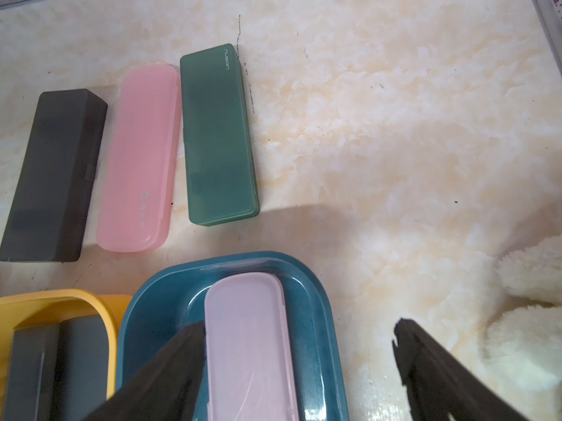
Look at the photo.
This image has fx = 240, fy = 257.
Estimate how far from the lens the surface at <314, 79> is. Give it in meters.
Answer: 0.294
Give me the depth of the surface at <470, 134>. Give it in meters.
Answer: 0.246
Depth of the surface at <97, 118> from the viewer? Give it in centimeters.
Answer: 32.3
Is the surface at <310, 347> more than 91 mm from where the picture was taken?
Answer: Yep
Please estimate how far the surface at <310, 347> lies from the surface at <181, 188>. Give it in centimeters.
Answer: 21.9
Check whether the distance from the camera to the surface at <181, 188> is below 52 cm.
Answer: Yep
